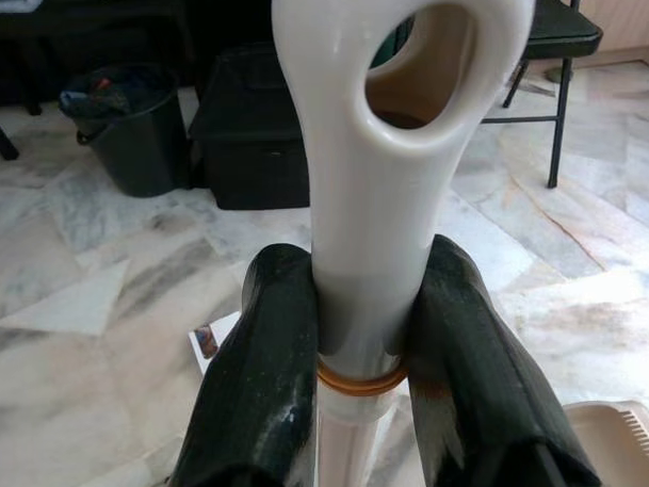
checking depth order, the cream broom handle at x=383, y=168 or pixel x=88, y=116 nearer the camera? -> The cream broom handle at x=383, y=168
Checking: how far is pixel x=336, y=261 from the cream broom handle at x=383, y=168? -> 1.9 cm
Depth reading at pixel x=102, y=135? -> 95.6 cm
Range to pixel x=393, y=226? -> 6.4 cm
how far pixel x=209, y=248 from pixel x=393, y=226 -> 98.7 cm
